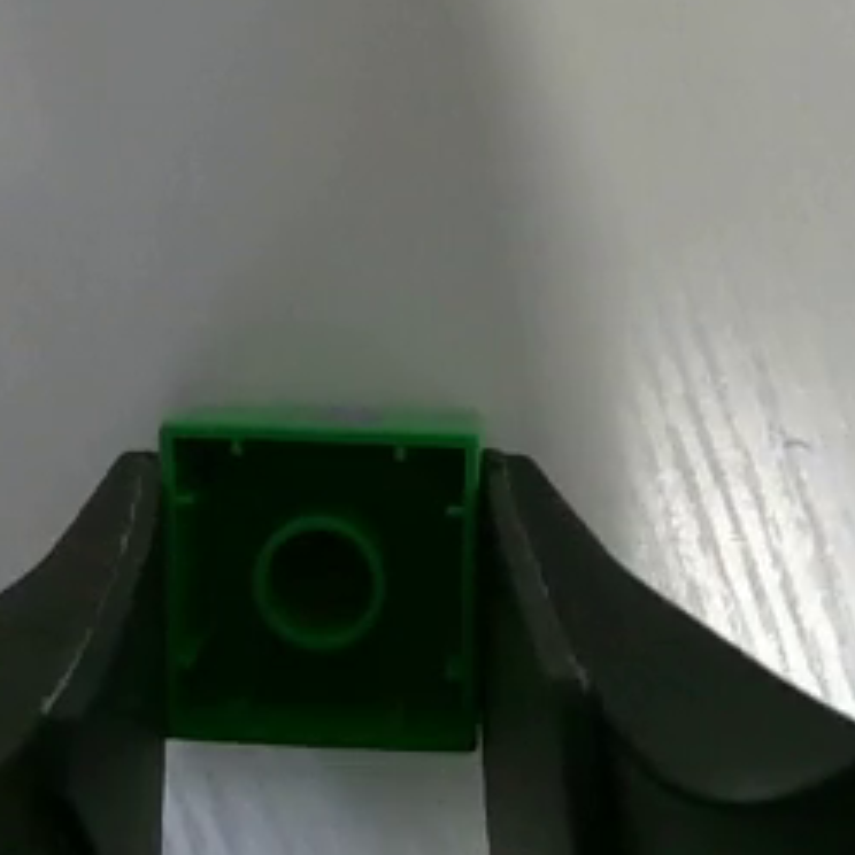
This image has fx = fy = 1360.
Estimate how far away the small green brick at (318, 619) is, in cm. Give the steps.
Actual size ~ 3.3 cm
Edges: (315, 743), (323, 416)
Apparent size = sqrt((323 - 315)**2 + (743 - 416)**2) = 327 px
Depth = focal length * actual size / apparent size = 1360 * 3.3 / 327 = 13.7 cm
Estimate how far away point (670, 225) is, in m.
0.15
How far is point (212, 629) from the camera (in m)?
0.14
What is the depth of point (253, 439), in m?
0.14
